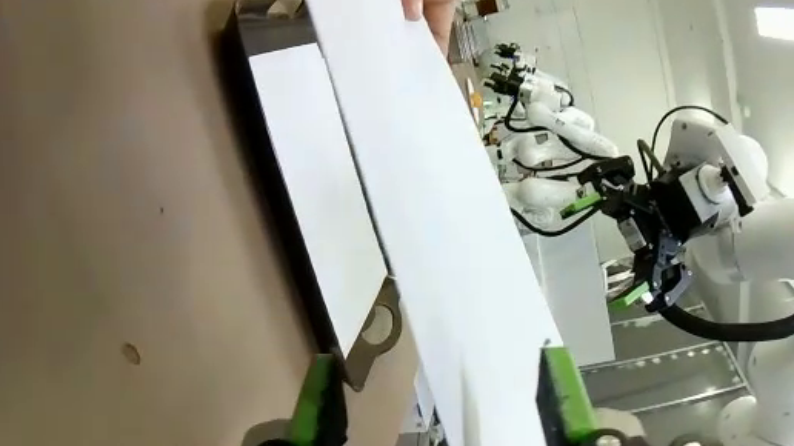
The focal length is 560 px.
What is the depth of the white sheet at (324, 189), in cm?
61.4
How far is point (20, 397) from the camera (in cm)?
20.0
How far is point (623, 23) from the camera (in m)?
4.46
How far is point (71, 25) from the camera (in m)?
0.27
